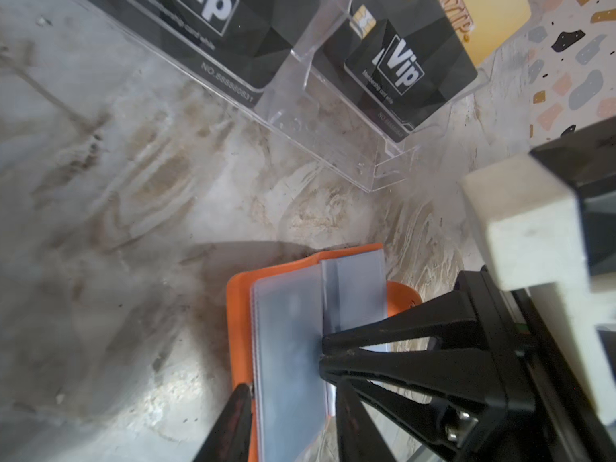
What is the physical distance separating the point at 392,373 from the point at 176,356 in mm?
100

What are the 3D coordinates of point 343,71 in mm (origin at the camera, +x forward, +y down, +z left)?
(149, -78, -18)

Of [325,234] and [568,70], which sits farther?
[568,70]

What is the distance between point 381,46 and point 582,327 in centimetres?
13.6

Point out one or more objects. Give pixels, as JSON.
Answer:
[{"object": "clear sleeve", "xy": [284, 334]}, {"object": "clear stand", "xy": [329, 152]}]

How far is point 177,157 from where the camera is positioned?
12.3 centimetres

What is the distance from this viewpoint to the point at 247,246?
0.145 metres

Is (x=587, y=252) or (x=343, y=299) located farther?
(x=343, y=299)

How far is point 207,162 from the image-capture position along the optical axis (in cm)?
13.2

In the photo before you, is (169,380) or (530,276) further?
(169,380)

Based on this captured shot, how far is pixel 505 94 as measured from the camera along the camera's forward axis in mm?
448

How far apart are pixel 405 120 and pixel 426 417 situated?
0.162 m

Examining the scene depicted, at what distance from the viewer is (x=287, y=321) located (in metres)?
0.133

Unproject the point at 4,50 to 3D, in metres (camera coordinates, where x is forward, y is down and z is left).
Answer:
(0.088, -0.056, 0.101)

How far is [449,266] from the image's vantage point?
0.310 meters

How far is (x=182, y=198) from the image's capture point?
0.405ft

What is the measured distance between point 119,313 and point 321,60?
145mm

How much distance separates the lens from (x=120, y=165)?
0.354 feet
